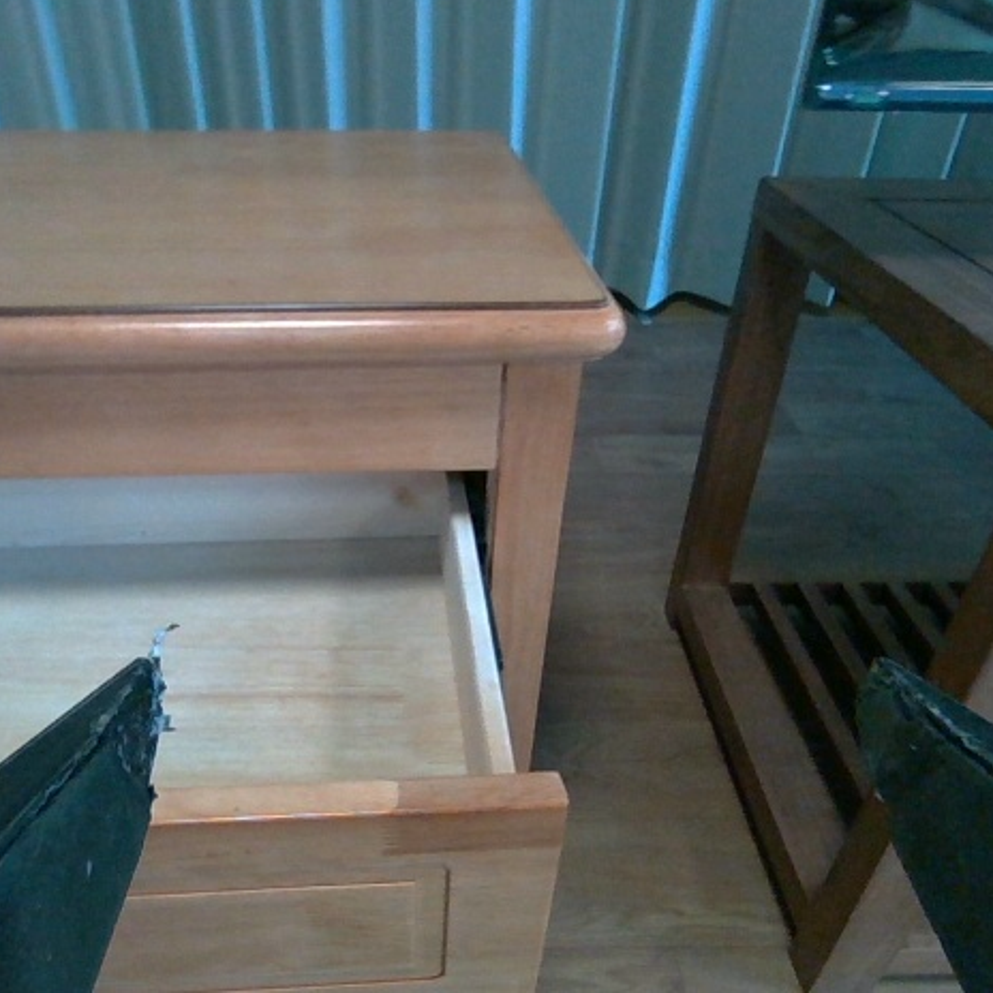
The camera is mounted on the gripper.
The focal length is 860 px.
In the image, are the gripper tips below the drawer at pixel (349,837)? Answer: No.
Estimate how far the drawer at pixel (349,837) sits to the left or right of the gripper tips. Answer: I'd say 3.3 centimeters left.
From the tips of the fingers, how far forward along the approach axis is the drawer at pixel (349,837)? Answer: About 11.0 centimeters along the axis.
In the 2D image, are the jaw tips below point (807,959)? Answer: No.
